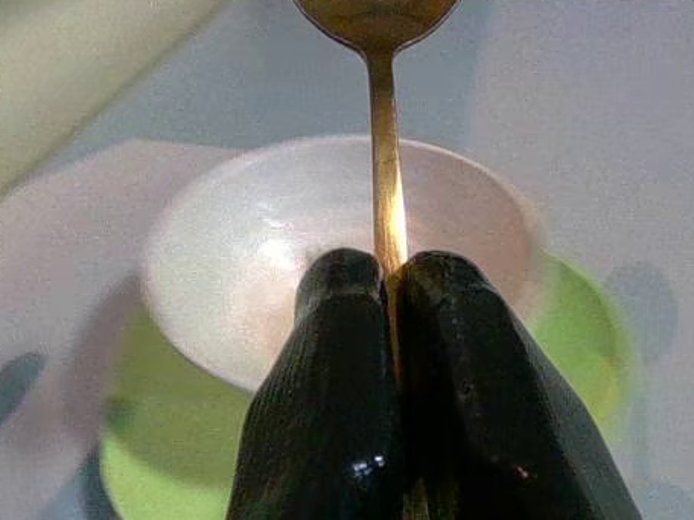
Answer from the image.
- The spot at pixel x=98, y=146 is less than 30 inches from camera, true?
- Yes.
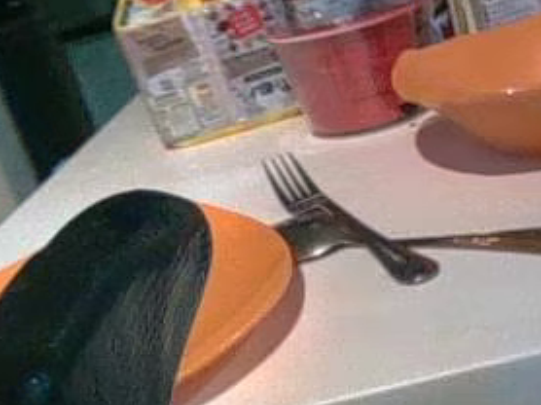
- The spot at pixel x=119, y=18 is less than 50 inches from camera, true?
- Yes.
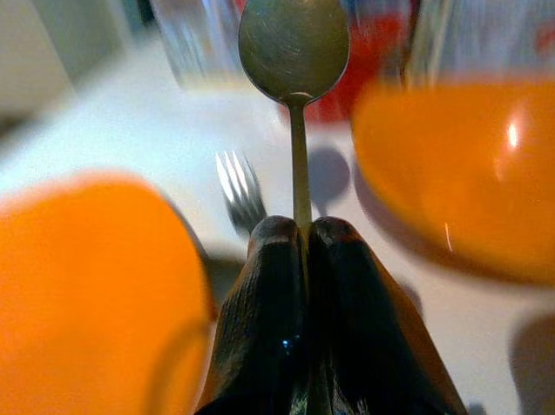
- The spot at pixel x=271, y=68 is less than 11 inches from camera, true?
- Yes.
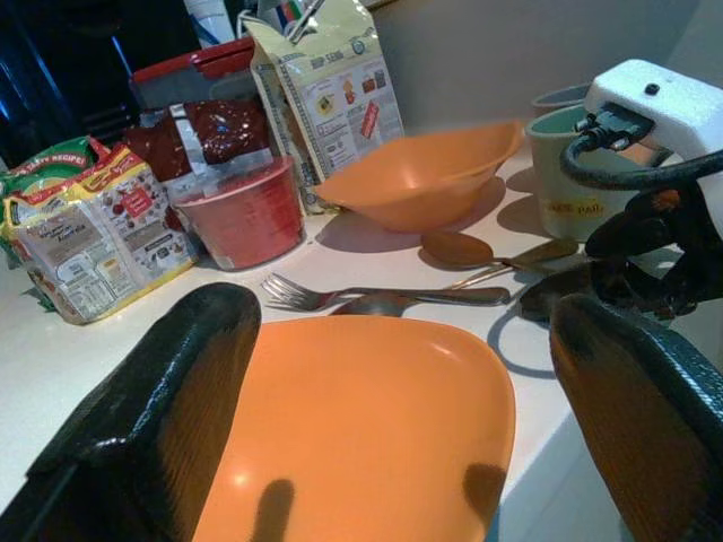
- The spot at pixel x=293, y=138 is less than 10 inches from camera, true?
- No.
